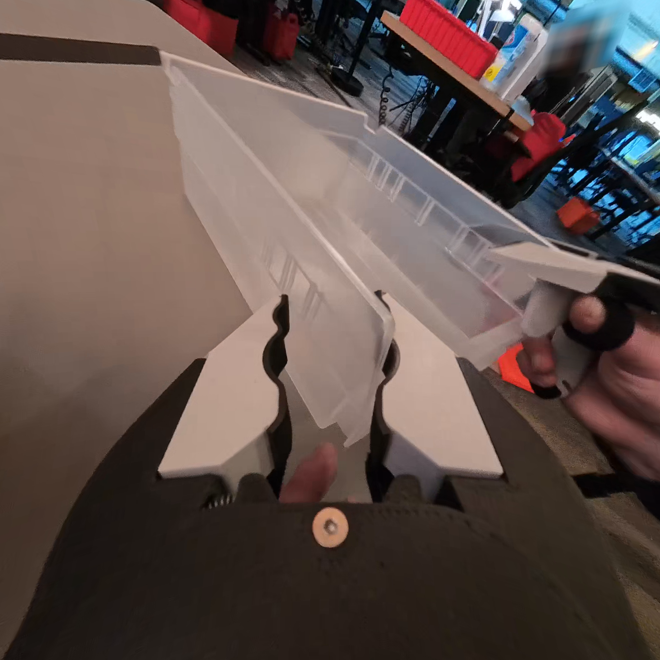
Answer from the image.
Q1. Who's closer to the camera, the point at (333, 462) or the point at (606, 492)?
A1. The point at (333, 462), by the look of it.

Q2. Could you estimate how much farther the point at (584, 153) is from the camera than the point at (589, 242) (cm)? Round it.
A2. Something like 81 cm.

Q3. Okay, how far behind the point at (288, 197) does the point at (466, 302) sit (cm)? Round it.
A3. It's 13 cm farther away.

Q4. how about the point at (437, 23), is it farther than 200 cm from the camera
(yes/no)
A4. No

